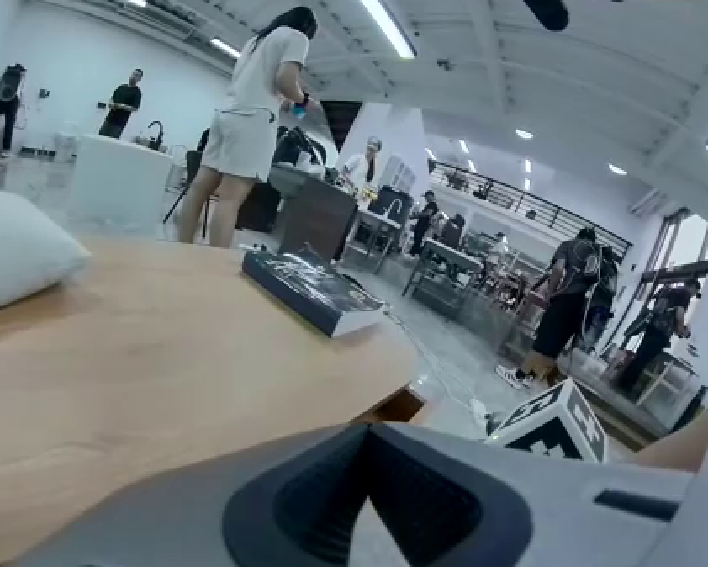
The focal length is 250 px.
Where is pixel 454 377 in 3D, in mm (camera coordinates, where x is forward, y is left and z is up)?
(1493, -652, -608)

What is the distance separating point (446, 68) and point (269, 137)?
2323mm

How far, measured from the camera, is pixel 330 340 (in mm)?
374

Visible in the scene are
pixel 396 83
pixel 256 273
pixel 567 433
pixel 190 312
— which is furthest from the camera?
pixel 396 83

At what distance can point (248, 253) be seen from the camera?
479mm

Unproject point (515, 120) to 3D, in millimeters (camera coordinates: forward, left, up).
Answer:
(2577, -2024, 2114)

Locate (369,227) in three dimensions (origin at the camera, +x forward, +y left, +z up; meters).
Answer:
(3.714, -0.221, 0.830)

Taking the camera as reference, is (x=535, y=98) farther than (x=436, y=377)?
Yes

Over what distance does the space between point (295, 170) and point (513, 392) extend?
7.030ft

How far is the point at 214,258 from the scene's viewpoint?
0.485 m

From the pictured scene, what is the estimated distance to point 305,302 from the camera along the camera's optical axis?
407 mm

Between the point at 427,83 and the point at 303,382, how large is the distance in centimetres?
417.9

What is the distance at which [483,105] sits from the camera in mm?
2733

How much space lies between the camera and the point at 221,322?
0.302 meters

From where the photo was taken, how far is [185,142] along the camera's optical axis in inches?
162.56

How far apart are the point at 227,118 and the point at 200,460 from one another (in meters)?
1.356

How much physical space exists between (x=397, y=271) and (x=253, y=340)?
3377 mm

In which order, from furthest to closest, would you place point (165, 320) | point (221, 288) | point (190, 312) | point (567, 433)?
point (221, 288), point (190, 312), point (165, 320), point (567, 433)

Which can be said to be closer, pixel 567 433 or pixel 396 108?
pixel 567 433

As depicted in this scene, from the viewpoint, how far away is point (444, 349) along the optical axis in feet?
6.330

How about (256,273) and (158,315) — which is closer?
(158,315)

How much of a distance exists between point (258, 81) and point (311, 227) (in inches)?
32.93

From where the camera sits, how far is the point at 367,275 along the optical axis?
11.187 feet
